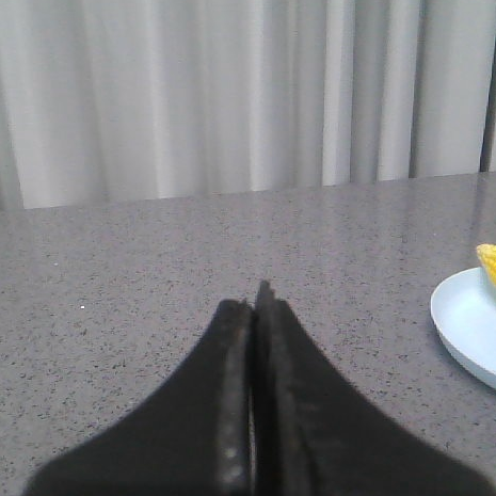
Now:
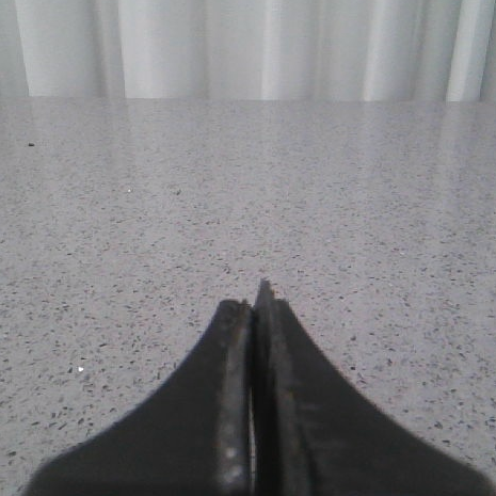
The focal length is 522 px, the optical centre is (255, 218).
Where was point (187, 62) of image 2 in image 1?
[83, 171]
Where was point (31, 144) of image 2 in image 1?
out of view
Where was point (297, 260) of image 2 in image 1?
hidden
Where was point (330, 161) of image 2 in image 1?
[222, 275]
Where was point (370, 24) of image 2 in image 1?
[249, 128]
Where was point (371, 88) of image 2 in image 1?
[257, 181]
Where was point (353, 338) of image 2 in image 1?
hidden
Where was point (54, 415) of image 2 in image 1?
out of view
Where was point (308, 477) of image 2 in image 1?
on the gripper
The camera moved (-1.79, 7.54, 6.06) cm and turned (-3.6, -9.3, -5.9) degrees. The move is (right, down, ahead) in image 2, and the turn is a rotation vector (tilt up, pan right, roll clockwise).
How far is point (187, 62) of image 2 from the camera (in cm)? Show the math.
Match in image 1: (83, 171)
Lens distortion: small
With the camera's turn undone = (83, 171) rotated by (3.6, 9.3, 5.9) degrees = (179, 127)
Disparity in y = 127 - 62 = 65 px
Pixels from centre = 127 - 218 = -91 px
Depth = (focal length * move down - pixels from centre * move ahead) / disparity = (522 * 7.54 - (-91) * 6.06) / 65 = (3935.88 - (-551.46)) / 65 = 4487.34 / 65 = 69.0 cm
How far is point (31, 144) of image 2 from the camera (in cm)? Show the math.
Match in image 1: out of view, so can't triangulate
Estimated depth ~ 50.6 cm
